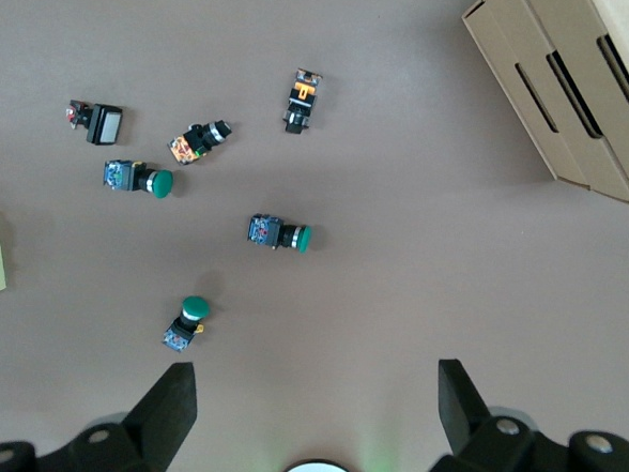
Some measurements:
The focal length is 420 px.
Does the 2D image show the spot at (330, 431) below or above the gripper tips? below
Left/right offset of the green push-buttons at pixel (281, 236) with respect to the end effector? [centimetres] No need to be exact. left: 7 centimetres
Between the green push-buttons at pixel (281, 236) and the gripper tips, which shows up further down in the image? the gripper tips
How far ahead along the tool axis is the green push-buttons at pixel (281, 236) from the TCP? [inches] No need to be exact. 15 inches
